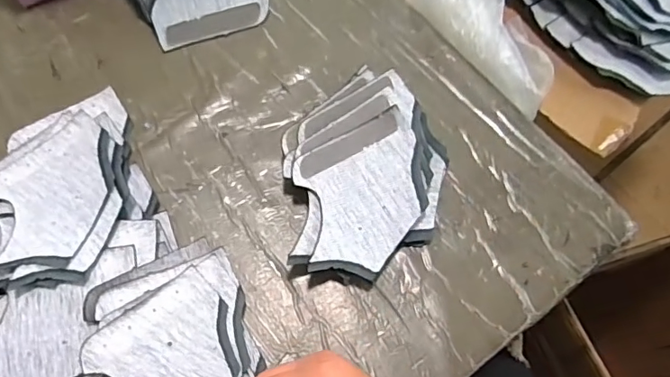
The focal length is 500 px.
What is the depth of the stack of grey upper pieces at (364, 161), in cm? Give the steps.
Endpoints: (364, 68), (365, 280)
Actual size: about 17.5 cm
Size in the image = sqrt((365 - 364)^2 + (280 - 68)^2) = 212 px
Depth = focal length * actual size / size in the image = 500 * 17.5 / 212 = 41.3 cm
